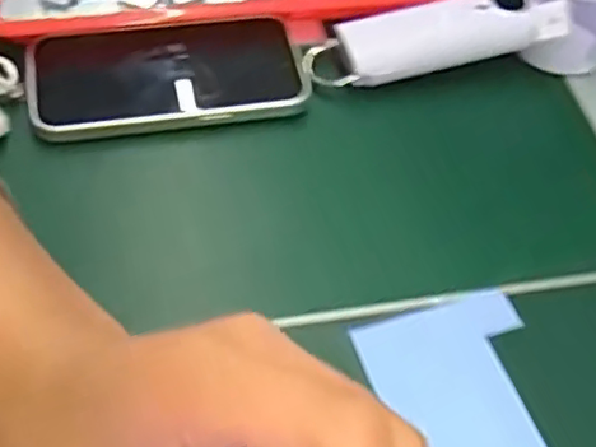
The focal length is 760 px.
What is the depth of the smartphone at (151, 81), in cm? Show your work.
Edge pixels: (25, 93), (303, 63)
Real size across the view ≈ 15.5 cm
Apparent size = √((303 − 25)² + (93 − 63)²) = 280 px
Depth = focal length × real size ÷ apparent size = 760 × 15.5 ÷ 280 = 42.1 cm
